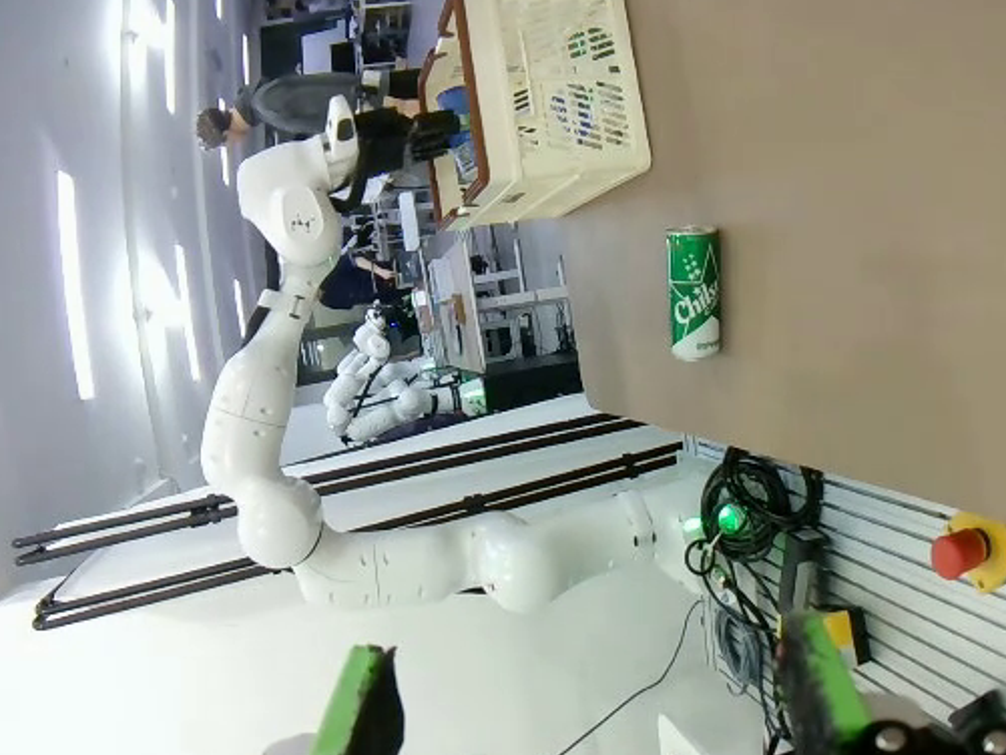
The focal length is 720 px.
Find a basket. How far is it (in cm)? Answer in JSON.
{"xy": [539, 55], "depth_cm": 73.0}
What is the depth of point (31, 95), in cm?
241.2
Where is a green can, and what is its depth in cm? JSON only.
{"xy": [689, 245], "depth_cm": 69.4}
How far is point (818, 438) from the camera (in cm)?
62.3
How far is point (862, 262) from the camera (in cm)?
51.6
